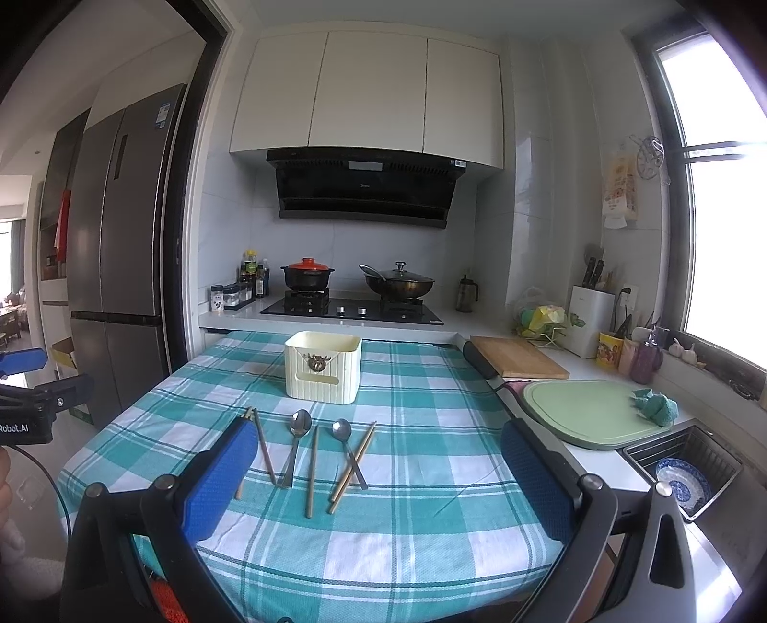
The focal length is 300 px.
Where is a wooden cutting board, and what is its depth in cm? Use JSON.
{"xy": [515, 358], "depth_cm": 77.2}
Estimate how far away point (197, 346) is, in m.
1.035
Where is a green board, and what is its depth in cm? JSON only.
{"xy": [589, 414], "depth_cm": 47.1}
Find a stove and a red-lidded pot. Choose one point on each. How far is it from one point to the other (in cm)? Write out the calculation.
Stove: pixel (296, 304), depth ≈ 128.0 cm
Red-lidded pot: pixel (307, 275), depth ≈ 125.7 cm
Difference across the image ≈ 13.3 cm
Depth difference = 128.0 − 125.7 = 2.3 cm
Straight-line distance = √(difference across the image² + depth difference²) = √(13.3² + 2.3²) = 13.5 cm
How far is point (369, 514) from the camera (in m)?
0.343
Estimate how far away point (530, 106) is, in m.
0.911
